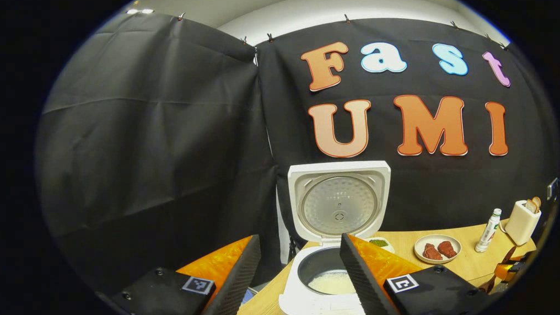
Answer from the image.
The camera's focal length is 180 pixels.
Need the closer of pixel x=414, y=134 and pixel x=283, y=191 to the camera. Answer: Pixel x=414, y=134
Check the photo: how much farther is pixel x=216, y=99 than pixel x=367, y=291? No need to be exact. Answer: 75 cm
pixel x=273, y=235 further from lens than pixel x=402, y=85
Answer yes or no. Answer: Yes
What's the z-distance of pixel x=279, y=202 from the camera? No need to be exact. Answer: 117 cm
